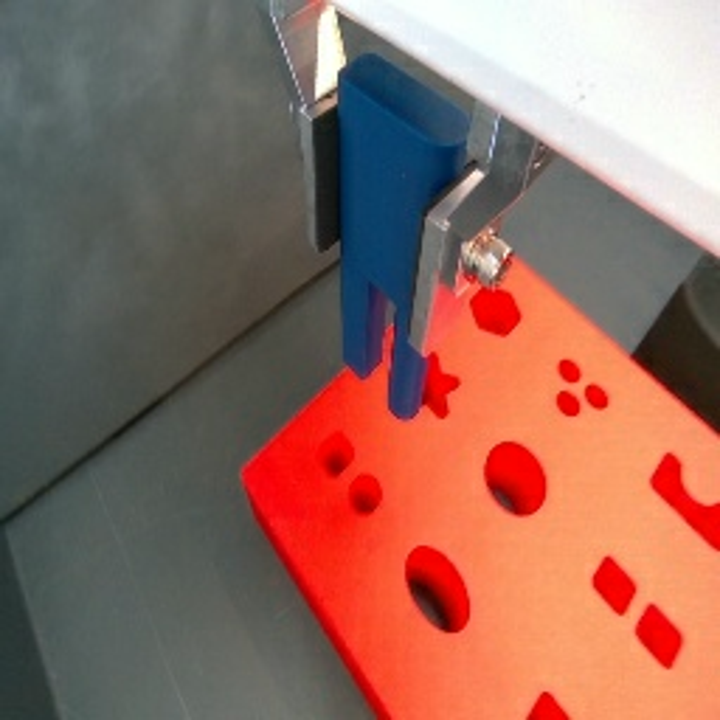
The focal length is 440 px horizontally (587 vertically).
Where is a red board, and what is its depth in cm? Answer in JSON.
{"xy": [541, 541], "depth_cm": 23.7}
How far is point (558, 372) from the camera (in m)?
0.286
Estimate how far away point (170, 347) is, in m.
0.324
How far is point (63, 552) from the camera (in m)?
0.278
